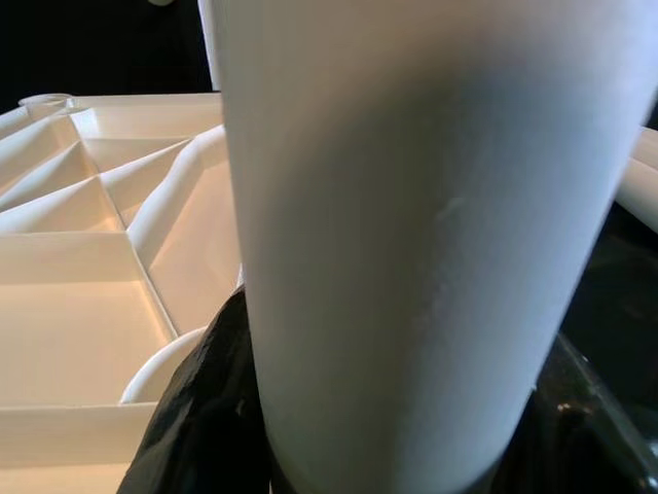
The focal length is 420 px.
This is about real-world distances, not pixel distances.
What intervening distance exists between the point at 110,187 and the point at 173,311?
0.478ft

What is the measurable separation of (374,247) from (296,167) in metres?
0.01

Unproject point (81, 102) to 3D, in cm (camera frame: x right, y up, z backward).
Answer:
(-27.2, 15.0, -45.0)

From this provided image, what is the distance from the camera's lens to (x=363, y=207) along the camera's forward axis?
47 mm

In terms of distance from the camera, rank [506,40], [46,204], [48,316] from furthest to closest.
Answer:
[46,204] > [48,316] > [506,40]

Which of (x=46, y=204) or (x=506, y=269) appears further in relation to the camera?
(x=46, y=204)

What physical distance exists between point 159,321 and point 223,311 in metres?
0.12

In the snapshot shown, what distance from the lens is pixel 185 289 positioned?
0.20 meters

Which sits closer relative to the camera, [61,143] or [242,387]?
[242,387]

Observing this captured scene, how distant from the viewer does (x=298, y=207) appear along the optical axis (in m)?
0.05

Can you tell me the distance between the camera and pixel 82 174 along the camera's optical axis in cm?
32.3

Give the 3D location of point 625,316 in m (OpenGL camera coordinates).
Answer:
(0.125, -0.033, -0.174)

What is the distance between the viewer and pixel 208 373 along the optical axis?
0.06 metres

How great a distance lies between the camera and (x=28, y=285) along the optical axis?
0.692ft

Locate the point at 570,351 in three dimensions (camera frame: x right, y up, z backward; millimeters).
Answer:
(37, -17, -64)

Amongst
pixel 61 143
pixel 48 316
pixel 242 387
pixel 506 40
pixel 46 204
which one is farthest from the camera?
pixel 61 143

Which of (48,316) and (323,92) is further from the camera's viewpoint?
(48,316)

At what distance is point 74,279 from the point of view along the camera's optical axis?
0.686 ft

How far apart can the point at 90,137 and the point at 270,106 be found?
42.8 centimetres

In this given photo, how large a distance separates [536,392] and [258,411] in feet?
0.13

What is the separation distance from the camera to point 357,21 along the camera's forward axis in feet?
0.13

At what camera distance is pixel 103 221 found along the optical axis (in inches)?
10.23

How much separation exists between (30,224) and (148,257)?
0.09 m
